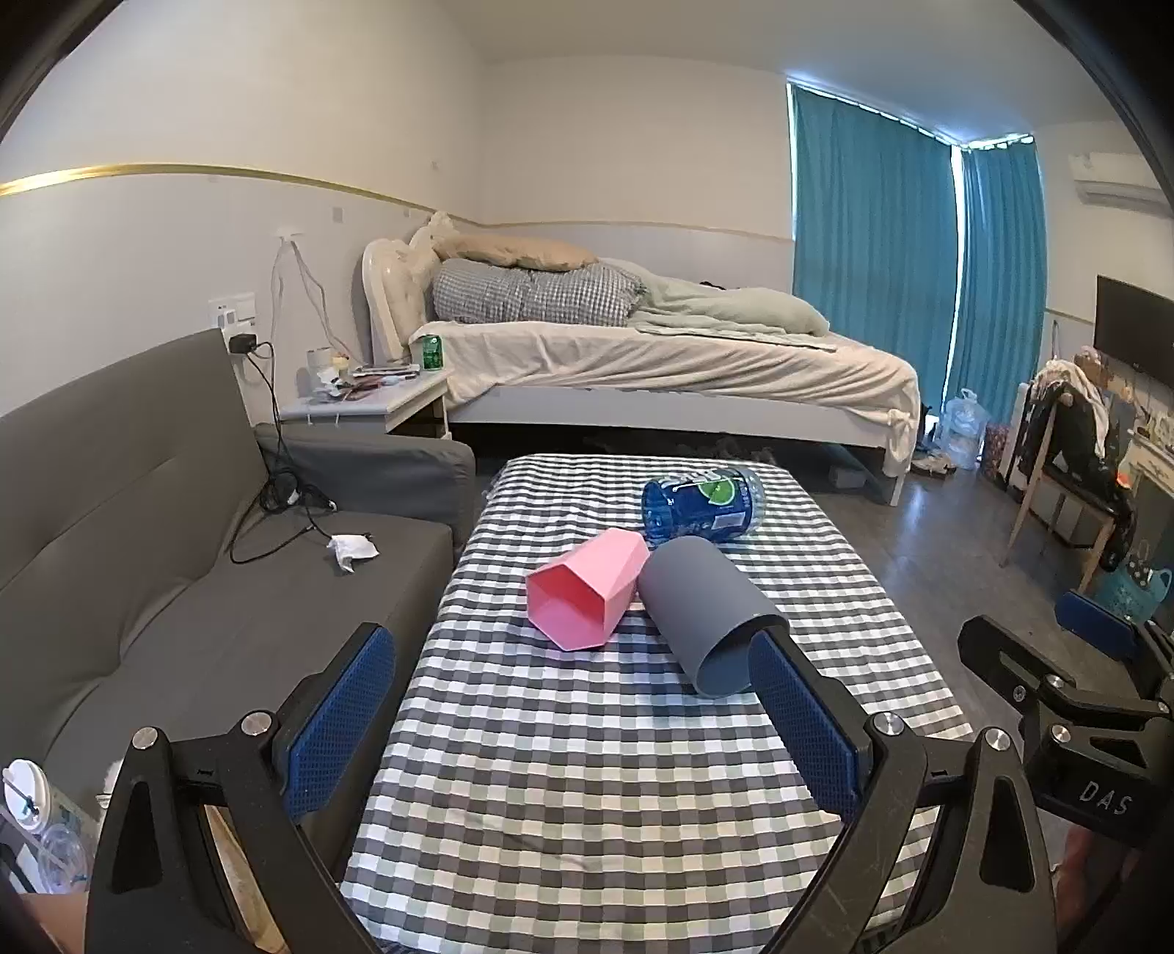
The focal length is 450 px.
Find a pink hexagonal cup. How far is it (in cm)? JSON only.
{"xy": [577, 597], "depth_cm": 29.1}
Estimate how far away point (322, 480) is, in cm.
88.6
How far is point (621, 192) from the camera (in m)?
2.400
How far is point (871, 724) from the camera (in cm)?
6.2
